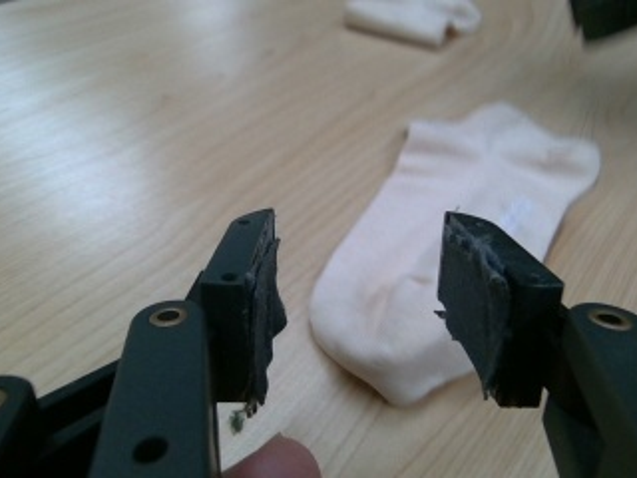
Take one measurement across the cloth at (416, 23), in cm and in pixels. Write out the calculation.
Actual size ≈ 10.5 cm
Endpoints: (347, 23), (476, 23)
Size in the image = 476 - 347 = 129 px
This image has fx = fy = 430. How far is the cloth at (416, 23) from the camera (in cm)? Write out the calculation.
Depth = focal length × actual size / size in the image = 430 × 10.5 / 129 = 35.0 cm
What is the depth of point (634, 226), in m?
0.195
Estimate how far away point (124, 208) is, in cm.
19.9
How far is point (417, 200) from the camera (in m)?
0.201
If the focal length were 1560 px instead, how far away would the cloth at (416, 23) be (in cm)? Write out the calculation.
Depth = focal length × actual size / size in the image = 1560 × 10.5 / 129 = 127.0 cm
